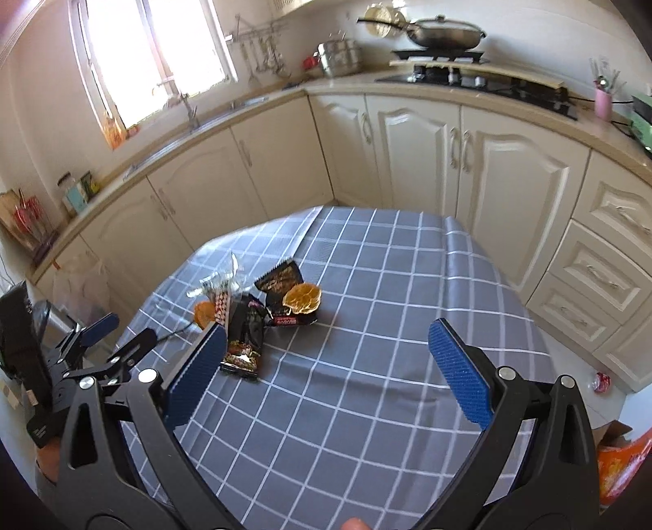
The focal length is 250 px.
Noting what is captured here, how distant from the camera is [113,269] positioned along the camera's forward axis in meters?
0.876

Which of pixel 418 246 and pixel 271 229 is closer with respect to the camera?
pixel 418 246

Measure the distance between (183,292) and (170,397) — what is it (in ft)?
1.039

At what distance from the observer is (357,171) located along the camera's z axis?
3.932ft

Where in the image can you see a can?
(601, 381)

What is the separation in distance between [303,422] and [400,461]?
0.088m

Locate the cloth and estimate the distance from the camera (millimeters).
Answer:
(367, 387), 189 millimeters

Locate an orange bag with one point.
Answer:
(620, 469)

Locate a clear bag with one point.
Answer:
(82, 281)

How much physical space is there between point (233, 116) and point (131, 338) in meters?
0.995

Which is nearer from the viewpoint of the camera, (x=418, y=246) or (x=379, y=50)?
(x=418, y=246)

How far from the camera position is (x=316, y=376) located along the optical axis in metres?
0.208

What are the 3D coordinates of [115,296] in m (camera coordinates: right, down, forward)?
(-1.084, 0.228, 0.931)

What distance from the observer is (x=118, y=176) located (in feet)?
3.433

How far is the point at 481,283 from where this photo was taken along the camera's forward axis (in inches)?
8.91

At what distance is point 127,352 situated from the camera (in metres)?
0.136

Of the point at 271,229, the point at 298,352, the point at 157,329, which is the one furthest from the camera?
the point at 271,229

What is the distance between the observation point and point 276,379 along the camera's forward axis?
0.697 feet

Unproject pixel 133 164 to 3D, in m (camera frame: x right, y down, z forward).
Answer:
(-1.203, -0.542, 1.140)

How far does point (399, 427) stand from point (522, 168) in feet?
2.337

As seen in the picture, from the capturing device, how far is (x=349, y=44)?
3.566ft
